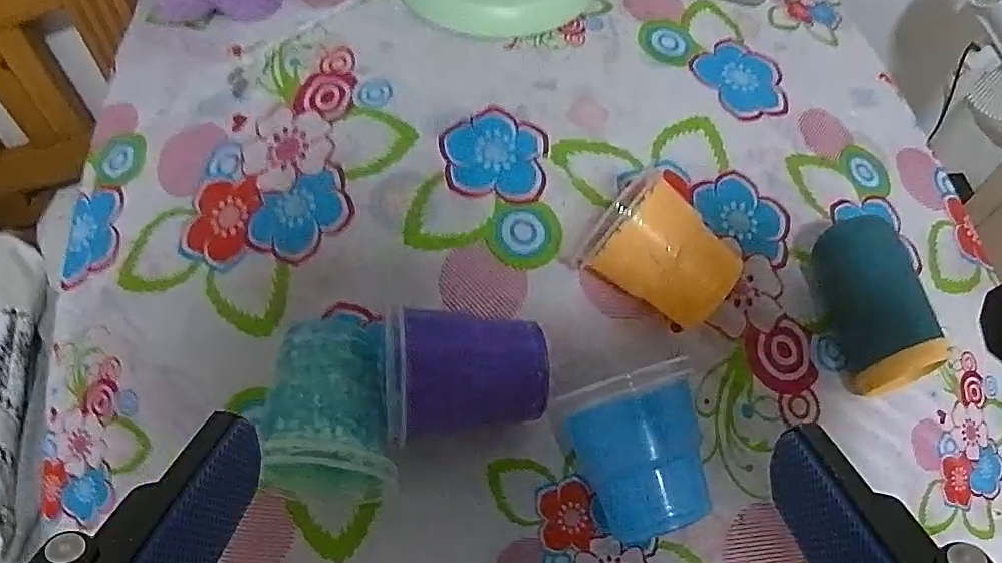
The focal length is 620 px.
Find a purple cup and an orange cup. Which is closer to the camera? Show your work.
Purple cup: at (469, 367), depth ≈ 28.7 cm
Orange cup: at (661, 250), depth ≈ 32.5 cm
Depths: 28.7 < 32.5
Closer: purple cup
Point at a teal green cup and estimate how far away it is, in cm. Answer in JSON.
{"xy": [318, 410], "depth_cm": 26.7}
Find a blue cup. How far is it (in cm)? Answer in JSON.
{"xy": [636, 456], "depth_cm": 27.6}
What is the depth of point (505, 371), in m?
0.293
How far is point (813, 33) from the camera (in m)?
0.518
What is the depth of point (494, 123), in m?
0.437
